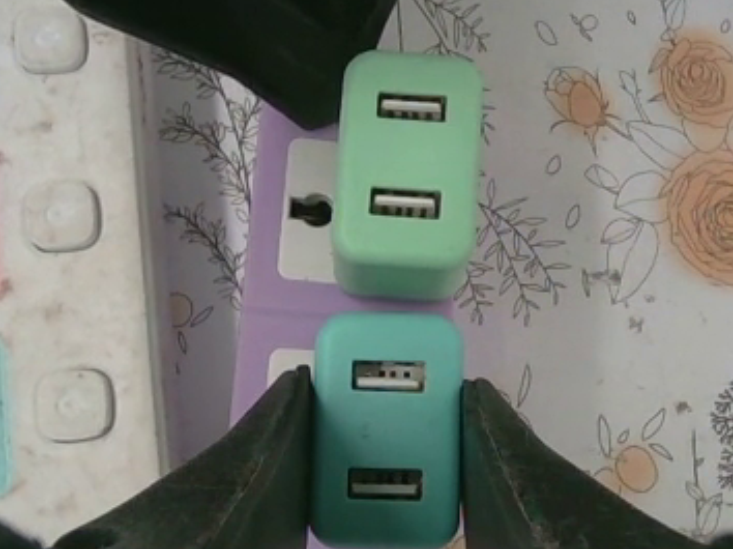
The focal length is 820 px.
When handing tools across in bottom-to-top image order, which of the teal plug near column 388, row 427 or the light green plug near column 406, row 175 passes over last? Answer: the light green plug
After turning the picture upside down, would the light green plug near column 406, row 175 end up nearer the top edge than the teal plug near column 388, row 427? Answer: no
